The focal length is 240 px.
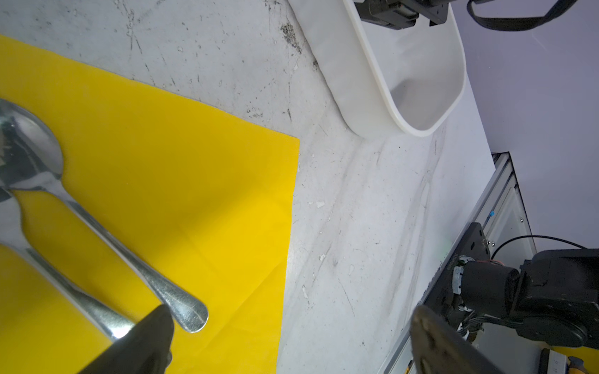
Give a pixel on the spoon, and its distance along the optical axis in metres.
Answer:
(108, 234), 0.139 metres

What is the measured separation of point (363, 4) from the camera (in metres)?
0.189

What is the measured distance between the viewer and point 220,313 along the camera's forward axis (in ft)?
0.563

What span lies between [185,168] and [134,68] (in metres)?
0.067

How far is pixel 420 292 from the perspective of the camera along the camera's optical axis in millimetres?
310

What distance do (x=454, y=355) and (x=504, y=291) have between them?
1.024 feet

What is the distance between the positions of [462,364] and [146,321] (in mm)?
100

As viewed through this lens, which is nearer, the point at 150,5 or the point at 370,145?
the point at 150,5

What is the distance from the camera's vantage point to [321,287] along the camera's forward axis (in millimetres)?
224

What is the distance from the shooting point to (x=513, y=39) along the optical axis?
41.5 centimetres

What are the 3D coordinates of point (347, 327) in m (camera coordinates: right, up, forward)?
(0.047, -0.130, 0.239)

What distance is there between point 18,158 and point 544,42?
64.1 cm

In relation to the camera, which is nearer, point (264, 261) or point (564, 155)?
point (264, 261)

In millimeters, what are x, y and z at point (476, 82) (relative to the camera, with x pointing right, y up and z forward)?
(348, 192, 474)

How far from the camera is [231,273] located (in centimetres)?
17.7

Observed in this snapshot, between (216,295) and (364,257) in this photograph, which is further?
(364,257)

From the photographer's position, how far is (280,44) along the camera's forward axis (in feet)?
0.701

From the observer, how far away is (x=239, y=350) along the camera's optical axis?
177 millimetres
